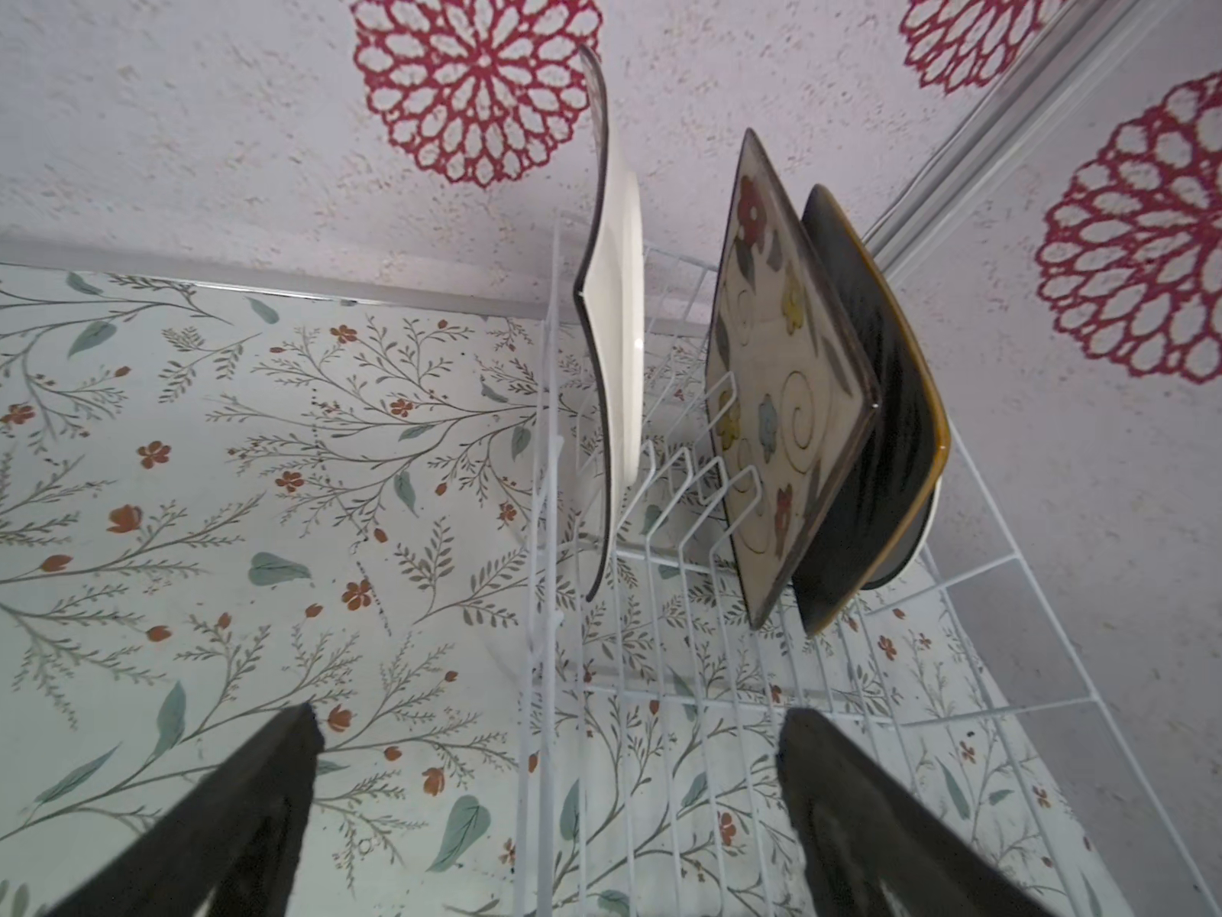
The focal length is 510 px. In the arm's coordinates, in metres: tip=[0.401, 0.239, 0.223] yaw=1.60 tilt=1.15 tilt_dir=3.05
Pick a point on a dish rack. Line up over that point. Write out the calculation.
Dish rack: pixel (661, 692)
Where the gripper would land: (436, 829)
Offset right in the image ~ 0.128 m
Offset up in the image ~ 0.066 m
Image right, in the arm's axes = (cos(yaw), sin(yaw)) = (cos(1.60), sin(1.60)) = (-0.029, 1.000)
Image up, in the arm's axes = (-sin(yaw), cos(yaw)) = (-1.000, -0.029)
Move = offset right * image right + offset up * image up = 0.128 * (-0.029, 1.000) + 0.066 * (-1.000, -0.029) = (-0.070, 0.126) m
New position = tip + move = (0.401, 0.239) + (-0.070, 0.126) = (0.331, 0.365) m
Length of the move = sqrt((-0.070)**2 + 0.126**2) = 0.144 m
Lined up already (within 0.02 m)? 0.144 >= 0.02, so no
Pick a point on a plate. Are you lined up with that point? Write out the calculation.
Plate: pixel (794, 425)
Where the gripper would land: (436, 829)
Offset right in the image ~ 0.149 m
Offset up in the image ~ 0.154 m
Image right, in the arm's axes = (cos(yaw), sin(yaw)) = (cos(1.60), sin(1.60)) = (-0.029, 1.000)
Image up, in the arm's axes = (-sin(yaw), cos(yaw)) = (-1.000, -0.029)
Move = offset right * image right + offset up * image up = 0.149 * (-0.029, 1.000) + 0.154 * (-1.000, -0.029) = (-0.158, 0.145) m
New position = tip + move = (0.401, 0.239) + (-0.158, 0.145) = (0.243, 0.384) m
Length of the move = sqrt((-0.158)**2 + 0.145**2) = 0.214 m
Lined up (within 0.02 m)? 0.214 >= 0.02, so no
